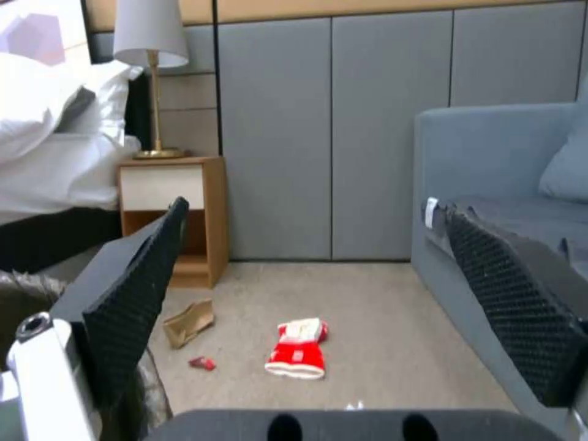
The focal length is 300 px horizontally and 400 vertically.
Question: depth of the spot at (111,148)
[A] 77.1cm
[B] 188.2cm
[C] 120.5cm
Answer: [C] 120.5cm

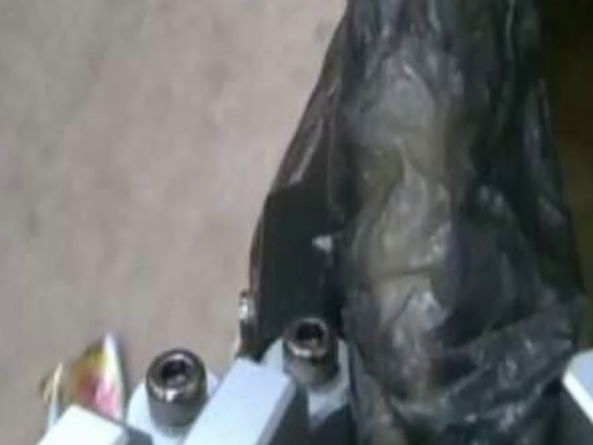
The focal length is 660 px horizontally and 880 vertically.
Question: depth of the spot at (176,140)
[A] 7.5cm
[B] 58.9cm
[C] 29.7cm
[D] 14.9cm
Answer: [B] 58.9cm

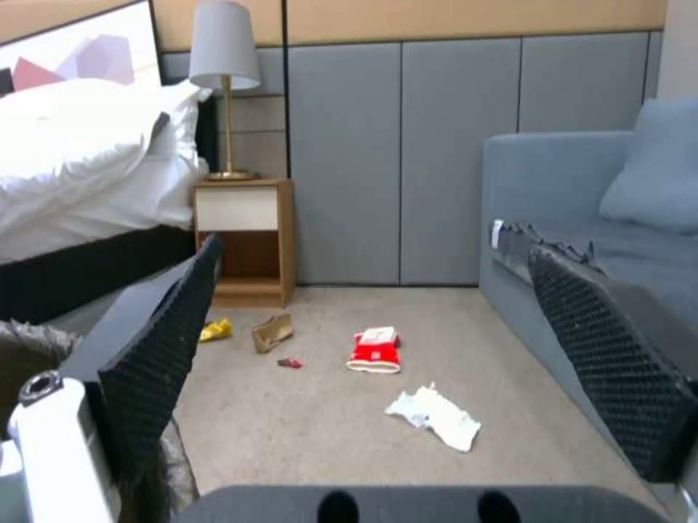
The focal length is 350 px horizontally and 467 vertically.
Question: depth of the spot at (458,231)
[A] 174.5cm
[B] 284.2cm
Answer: [A] 174.5cm

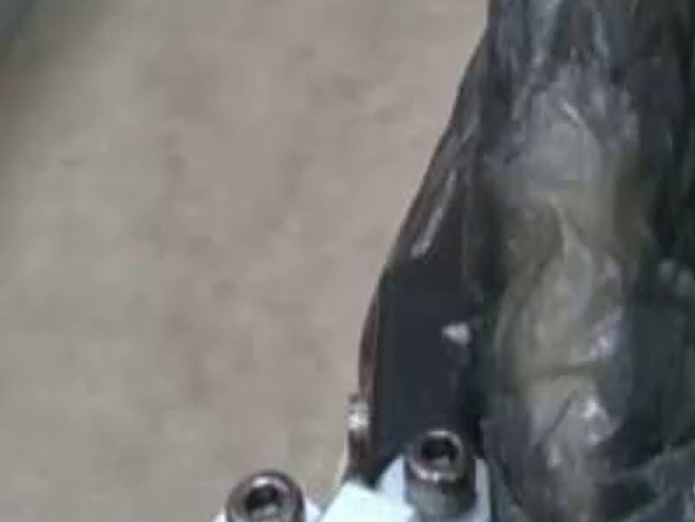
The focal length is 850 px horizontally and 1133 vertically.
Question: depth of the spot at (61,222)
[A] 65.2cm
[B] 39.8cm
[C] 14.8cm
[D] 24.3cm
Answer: [A] 65.2cm

